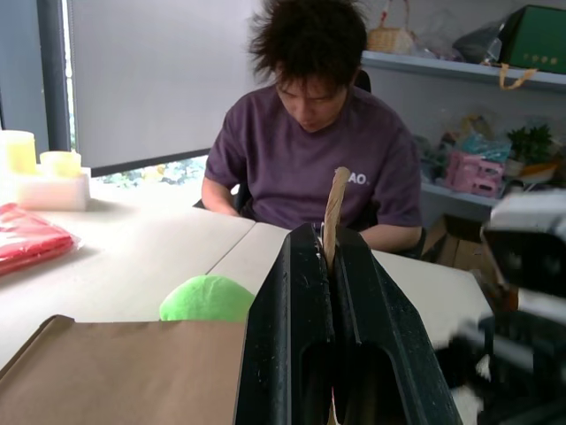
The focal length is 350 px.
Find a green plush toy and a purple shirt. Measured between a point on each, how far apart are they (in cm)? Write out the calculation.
Green plush toy: at (205, 297), depth: about 33.5 cm
Purple shirt: at (262, 148), depth: about 86.6 cm
Difference in the image plane: about 24.2 cm
Depth difference = 86.6 - 33.5 = 53.1 cm
Total distance = sqrt(difference in the image plane^2 + depth difference^2) = sqrt(24.2^2 + 53.1^2) = 58.4 cm
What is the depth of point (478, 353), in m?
0.170
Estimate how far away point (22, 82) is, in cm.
86.5
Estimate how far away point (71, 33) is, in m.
0.854
